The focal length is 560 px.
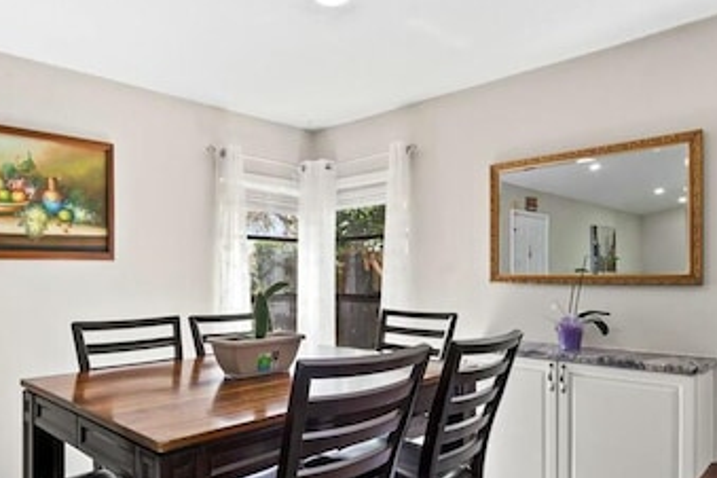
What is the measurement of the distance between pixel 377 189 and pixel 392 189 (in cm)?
30

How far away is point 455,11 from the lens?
108 inches

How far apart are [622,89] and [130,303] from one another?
9.64 ft

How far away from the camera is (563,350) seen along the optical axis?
3.03 m

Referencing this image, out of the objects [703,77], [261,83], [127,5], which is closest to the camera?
[127,5]

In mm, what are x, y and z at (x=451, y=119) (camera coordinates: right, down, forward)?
(552, -731, 3849)

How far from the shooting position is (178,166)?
3.66 metres

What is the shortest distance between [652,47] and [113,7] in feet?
8.39

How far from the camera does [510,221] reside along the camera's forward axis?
3516mm

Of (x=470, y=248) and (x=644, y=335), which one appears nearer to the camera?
(x=644, y=335)

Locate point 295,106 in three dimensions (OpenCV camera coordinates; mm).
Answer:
(-468, -888, 4001)

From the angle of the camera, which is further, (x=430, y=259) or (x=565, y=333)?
(x=430, y=259)

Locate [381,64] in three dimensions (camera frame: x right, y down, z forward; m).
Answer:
(0.10, -0.94, 3.32)

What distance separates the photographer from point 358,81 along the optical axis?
141 inches

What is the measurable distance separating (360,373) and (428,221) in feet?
8.81

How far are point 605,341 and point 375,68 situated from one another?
193 centimetres

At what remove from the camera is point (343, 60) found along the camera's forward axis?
324 cm

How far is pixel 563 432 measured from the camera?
287cm

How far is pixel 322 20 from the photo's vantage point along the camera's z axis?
2749 millimetres

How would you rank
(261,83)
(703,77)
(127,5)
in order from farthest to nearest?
(261,83), (703,77), (127,5)

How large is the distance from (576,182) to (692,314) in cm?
87

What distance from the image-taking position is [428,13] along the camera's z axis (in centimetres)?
275
